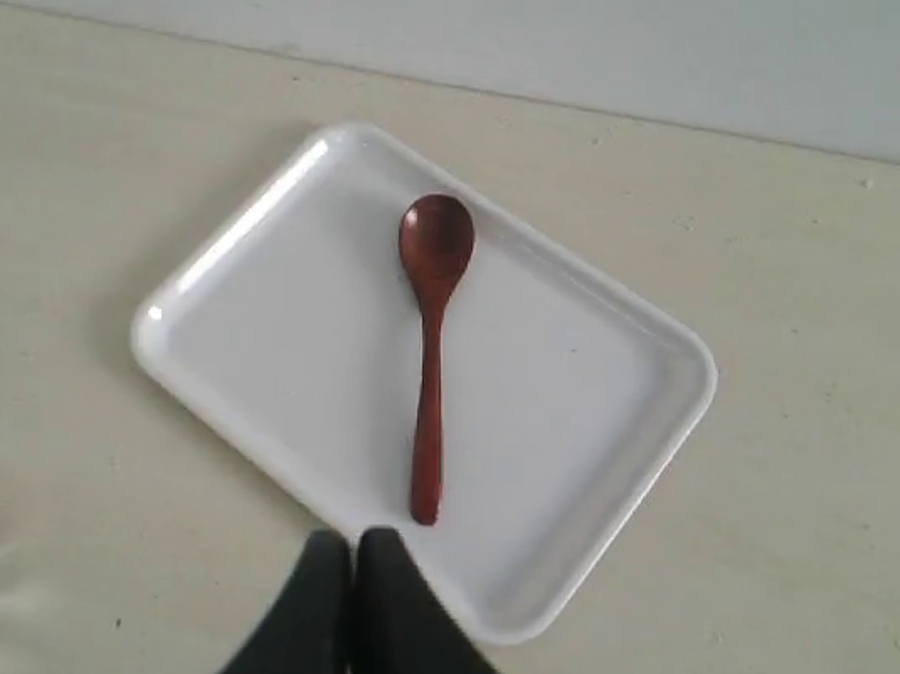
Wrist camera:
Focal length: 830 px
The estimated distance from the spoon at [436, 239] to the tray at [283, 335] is 4 inches.
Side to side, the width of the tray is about 10 inches.
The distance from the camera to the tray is 17 inches.
